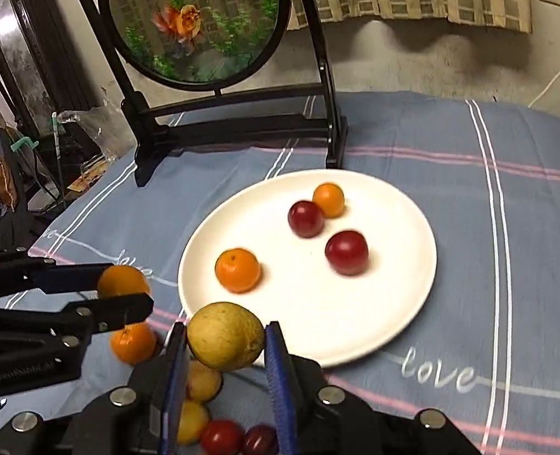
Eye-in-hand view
(1) How far into the scene is the spot at pixel <368, 378>, counting from the camera (cm)? Tell me briefly.
Solution: 24.6 centimeters.
(2) What's the range from the camera to the spot at pixel <236, 145> (cm)? Tell me briefly.
Solution: About 57.2 centimeters.
(3) what is distance of the spot at pixel <134, 187> to the camera
Answer in cm. Answer in a sentence.
Solution: It's roughly 55.3 centimeters from the lens.
